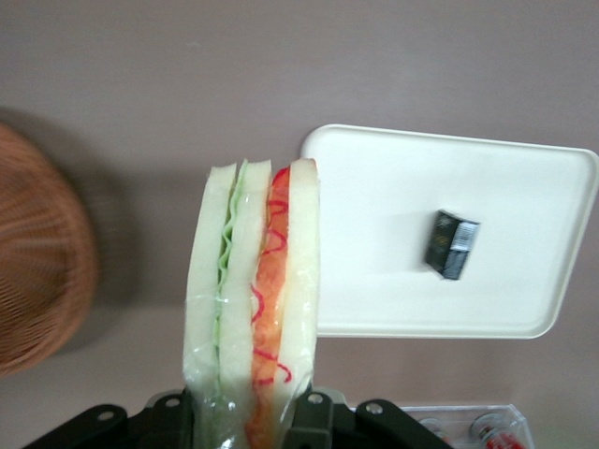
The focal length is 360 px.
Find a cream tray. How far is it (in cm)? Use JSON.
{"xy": [374, 234], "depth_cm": 45.2}
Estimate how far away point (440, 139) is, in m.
0.43
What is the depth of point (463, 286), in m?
0.49
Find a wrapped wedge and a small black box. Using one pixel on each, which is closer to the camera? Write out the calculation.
Wrapped wedge: at (252, 299), depth ≈ 12.5 cm
Small black box: at (451, 245), depth ≈ 40.7 cm
Comparison: 12.5 < 40.7
Closer to the camera: wrapped wedge
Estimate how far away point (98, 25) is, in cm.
36.2
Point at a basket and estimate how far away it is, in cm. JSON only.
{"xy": [38, 262], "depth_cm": 40.1}
